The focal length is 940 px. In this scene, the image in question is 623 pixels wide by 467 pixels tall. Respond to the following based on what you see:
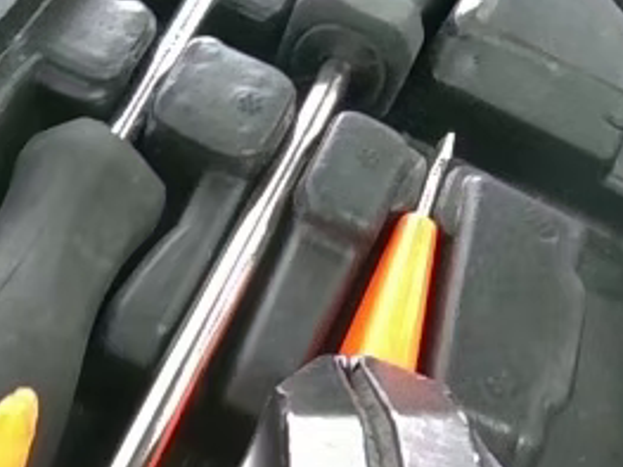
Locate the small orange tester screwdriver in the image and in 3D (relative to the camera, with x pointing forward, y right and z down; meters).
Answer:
[389, 290], at (0.121, 0.010, 0.007)

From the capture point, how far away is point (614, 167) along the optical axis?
16.5cm

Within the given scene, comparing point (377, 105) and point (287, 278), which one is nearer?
point (287, 278)

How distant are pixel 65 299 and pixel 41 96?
0.115 feet

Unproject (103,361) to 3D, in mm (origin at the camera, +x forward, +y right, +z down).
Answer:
(110, -25, 15)

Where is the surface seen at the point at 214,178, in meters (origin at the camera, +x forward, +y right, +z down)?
(0.128, -0.013, -0.007)

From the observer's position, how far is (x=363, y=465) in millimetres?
70

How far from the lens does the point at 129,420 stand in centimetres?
10.2

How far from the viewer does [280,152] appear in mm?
133

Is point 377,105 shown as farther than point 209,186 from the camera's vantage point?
Yes

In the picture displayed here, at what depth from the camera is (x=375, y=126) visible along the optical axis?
0.137 meters

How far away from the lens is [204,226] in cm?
12.3

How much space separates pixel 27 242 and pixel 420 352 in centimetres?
5.0

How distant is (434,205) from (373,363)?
0.045m

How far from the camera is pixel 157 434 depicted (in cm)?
10.0

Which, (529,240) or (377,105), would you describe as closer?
(529,240)

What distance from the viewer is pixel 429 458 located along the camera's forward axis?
0.071 meters
